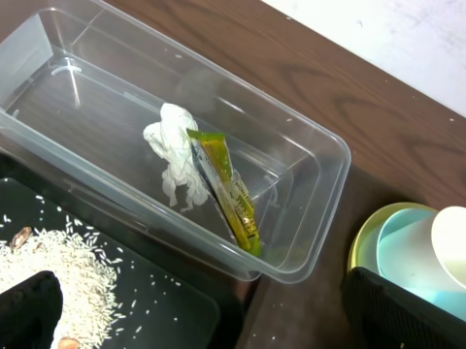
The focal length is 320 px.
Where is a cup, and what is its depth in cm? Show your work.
Pixel: (442, 255)
Opposite edges: (440, 290), (447, 207)
Apparent span = √((447 - 440)² + (290 - 207)²) = 83 px
Physical span ≈ 7.4 cm
Depth = focal length · physical span / apparent span = 320 · 7.4 / 83 = 28.5 cm
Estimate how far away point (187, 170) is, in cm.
30.4
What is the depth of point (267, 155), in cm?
35.4
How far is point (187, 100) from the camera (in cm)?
33.0
